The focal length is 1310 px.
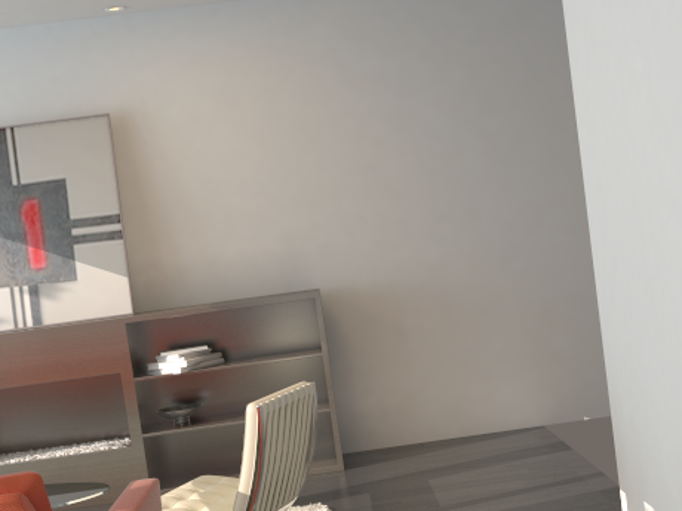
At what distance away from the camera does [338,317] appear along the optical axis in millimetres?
9045

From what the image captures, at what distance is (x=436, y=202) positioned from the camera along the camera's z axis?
9055mm

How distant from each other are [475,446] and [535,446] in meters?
0.48

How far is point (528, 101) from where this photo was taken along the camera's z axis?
9.06m

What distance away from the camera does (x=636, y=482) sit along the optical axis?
5.24m

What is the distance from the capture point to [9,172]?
8806 millimetres

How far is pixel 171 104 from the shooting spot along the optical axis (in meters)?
9.01

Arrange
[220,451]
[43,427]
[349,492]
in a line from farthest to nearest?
[220,451]
[43,427]
[349,492]

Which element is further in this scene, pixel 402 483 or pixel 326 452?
pixel 326 452

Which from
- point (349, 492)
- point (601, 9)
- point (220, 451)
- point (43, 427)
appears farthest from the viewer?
point (220, 451)

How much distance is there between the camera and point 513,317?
9.07 meters

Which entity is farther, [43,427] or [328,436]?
[328,436]

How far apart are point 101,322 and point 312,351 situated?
1352 millimetres

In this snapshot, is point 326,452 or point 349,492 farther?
point 326,452

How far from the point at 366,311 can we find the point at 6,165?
2575 millimetres

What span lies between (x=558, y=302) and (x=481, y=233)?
72 cm

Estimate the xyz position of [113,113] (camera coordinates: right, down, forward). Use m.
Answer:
(-1.52, -0.95, 9.00)

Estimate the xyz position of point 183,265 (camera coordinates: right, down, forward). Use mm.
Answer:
(-1071, 75, 9022)

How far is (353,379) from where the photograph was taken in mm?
9053

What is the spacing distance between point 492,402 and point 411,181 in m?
1.63

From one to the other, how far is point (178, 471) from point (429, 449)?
1.70 metres

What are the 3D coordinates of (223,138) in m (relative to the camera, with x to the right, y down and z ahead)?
(-0.79, -0.79, 9.02)

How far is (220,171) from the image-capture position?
9.02 m
